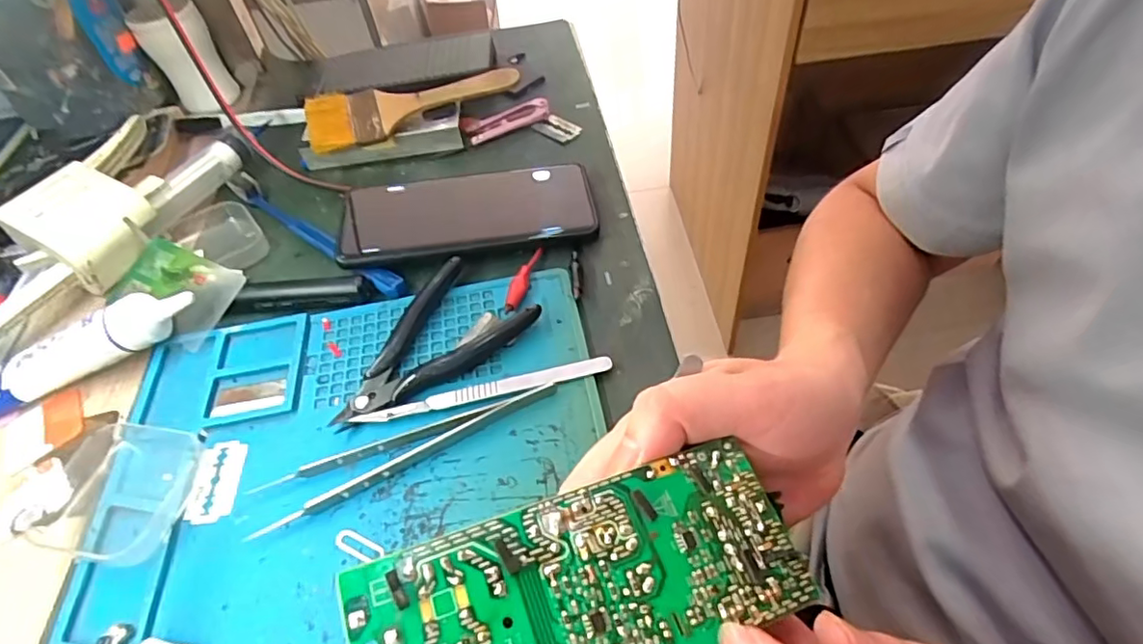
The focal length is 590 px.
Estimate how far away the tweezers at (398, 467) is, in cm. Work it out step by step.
Edges: (249, 540), (550, 384)
True size across the line of sight ≈ 16.7 cm
Size in the image = √((550 - 249)² + (540 - 384)²) = 339 px
Depth = focal length × true size / size in the image = 590 × 16.7 / 339 = 29.1 cm
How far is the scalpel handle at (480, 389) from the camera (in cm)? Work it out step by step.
Edges: (350, 422), (611, 362)
True size across the line of sight ≈ 14.0 cm
Size in the image = √((611 - 350)² + (422 - 362)²) = 268 px
Depth = focal length × true size / size in the image = 590 × 14.0 / 268 = 30.8 cm
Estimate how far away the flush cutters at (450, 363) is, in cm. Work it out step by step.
Edges: (332, 423), (542, 307)
True size across the line of sight ≈ 13.5 cm
Size in the image = √((542 - 332)² + (423 - 307)²) = 240 px
Depth = focal length × true size / size in the image = 590 × 13.5 / 240 = 33.2 cm
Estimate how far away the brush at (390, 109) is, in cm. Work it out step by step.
Edges: (306, 124), (519, 81)
True size across the line of sight ≈ 16.8 cm
Size in the image = √((519 - 306)² + (124 - 81)²) = 217 px
Depth = focal length × true size / size in the image = 590 × 16.8 / 217 = 45.7 cm
